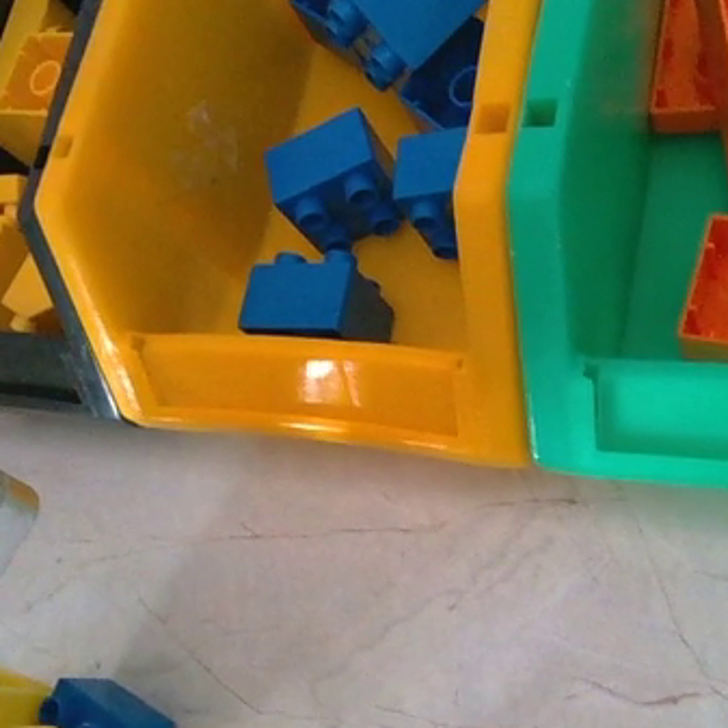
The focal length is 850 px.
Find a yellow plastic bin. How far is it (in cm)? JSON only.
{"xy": [199, 72], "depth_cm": 23.8}
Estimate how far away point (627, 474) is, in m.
0.18
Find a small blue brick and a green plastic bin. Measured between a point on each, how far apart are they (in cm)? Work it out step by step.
Small blue brick: at (430, 158), depth ≈ 22.1 cm
Green plastic bin: at (612, 201), depth ≈ 19.3 cm
Gap in the image plane ≈ 4.5 cm
Depth gap = 22.1 − 19.3 = 2.8 cm
Total distance = √(gap in the image plane² + depth gap²) = √(4.5² + 2.8²) = 5.3 cm
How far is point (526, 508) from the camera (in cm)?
22.4
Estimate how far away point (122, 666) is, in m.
0.26
